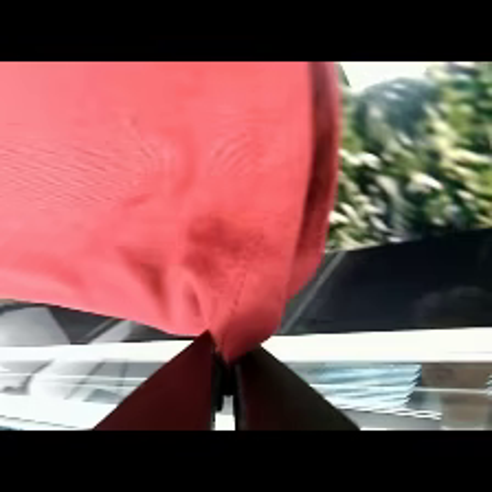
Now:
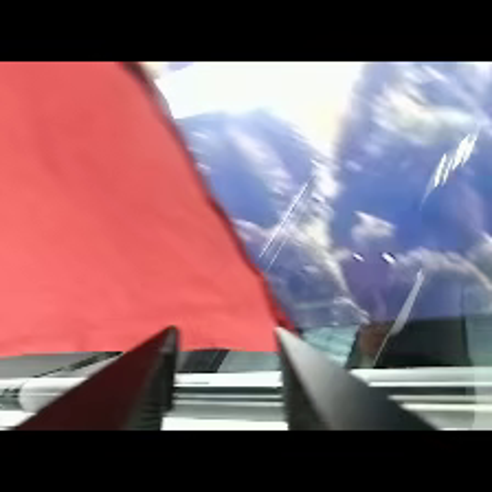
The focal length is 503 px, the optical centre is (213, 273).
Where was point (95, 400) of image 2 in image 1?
on the gripper
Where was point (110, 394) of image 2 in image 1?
on the gripper
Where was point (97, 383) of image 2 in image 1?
on the gripper
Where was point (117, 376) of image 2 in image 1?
on the gripper
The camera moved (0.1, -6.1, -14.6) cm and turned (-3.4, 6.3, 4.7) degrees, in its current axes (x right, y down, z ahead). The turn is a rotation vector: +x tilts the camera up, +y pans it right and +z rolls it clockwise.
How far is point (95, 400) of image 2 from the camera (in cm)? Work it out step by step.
In image 1: it moves with the camera, so can't triangulate
Depth ≈ 13.3 cm
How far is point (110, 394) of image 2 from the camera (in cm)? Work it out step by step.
In image 1: it moves with the camera, so can't triangulate
Depth ≈ 13.7 cm
